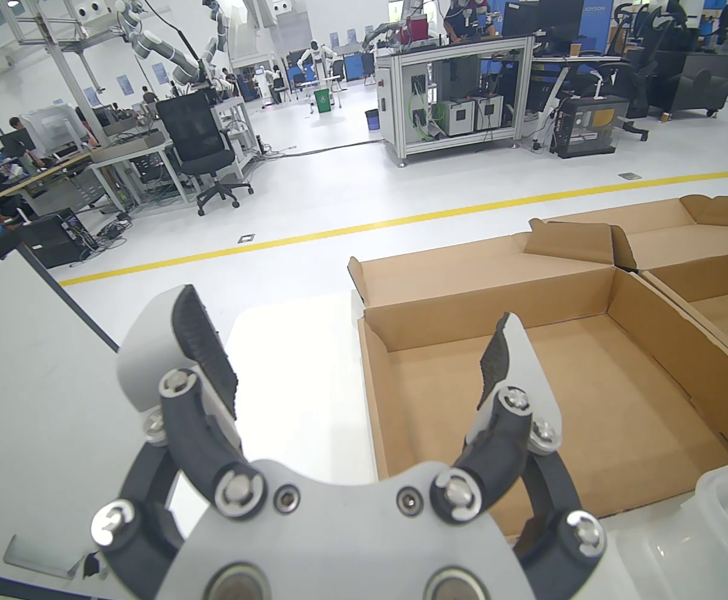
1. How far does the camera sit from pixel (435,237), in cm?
186.0
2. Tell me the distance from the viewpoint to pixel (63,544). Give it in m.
0.335
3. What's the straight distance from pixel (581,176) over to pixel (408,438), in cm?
275.2
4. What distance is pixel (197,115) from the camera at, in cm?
255.9
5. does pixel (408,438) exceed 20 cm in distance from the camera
yes
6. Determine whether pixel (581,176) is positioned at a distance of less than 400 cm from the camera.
yes
